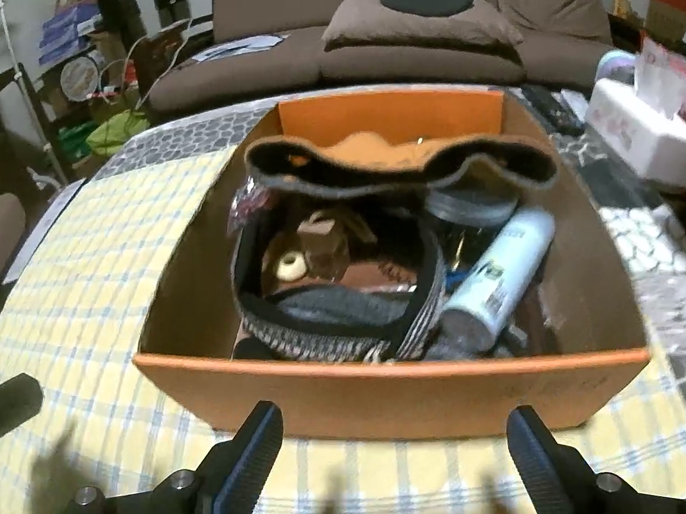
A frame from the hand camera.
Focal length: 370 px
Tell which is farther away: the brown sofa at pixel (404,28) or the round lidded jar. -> brown sofa
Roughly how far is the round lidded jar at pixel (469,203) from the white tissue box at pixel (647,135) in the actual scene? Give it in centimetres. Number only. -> 29.3
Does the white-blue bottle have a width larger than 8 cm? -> No.
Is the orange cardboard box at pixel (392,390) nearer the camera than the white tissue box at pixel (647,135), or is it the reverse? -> orange cardboard box
